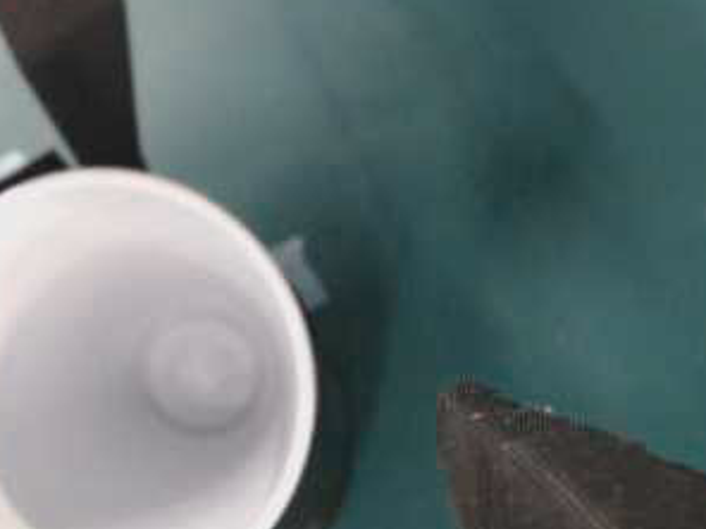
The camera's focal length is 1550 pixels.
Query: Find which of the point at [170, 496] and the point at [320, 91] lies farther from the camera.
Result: The point at [320, 91] lies farther out.
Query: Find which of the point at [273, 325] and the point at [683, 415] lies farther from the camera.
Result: The point at [683, 415] lies farther out.
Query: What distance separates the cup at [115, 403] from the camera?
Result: The cup at [115, 403] sits about 34.5cm away.
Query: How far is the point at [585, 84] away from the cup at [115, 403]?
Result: I get 13.3cm.
